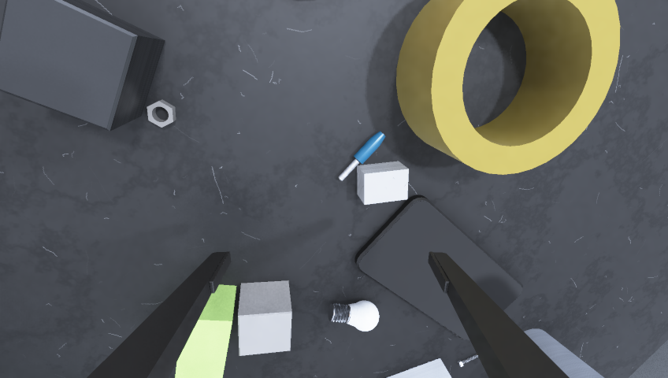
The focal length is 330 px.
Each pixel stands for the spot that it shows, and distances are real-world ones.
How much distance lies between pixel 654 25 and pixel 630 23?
2.1 cm

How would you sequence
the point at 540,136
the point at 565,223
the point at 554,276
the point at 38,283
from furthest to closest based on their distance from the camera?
the point at 554,276 → the point at 565,223 → the point at 38,283 → the point at 540,136

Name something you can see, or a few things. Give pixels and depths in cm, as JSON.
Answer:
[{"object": "block", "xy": [382, 182], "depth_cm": 21.2}, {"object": "nut", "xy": [154, 116], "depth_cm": 18.4}, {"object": "bulb", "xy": [355, 314], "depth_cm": 25.0}, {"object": "plug", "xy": [364, 153], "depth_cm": 21.3}]

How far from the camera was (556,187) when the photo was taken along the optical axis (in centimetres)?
26.6

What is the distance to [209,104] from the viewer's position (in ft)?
0.627

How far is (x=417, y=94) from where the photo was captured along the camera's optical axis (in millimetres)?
181

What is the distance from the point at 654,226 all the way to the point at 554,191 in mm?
131

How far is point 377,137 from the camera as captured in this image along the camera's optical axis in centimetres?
21.2

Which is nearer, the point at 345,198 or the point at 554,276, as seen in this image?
the point at 345,198

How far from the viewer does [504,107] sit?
0.230 metres

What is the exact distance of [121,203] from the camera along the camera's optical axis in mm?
202

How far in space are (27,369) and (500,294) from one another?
0.372m

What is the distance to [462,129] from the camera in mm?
176

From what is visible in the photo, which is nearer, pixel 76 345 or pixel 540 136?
pixel 540 136

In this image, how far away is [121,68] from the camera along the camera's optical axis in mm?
138

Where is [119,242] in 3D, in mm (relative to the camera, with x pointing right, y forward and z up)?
(-139, 211, -35)

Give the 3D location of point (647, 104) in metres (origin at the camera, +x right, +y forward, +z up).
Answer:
(0.244, 0.253, 0.066)

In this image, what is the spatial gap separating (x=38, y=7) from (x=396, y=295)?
0.275 m
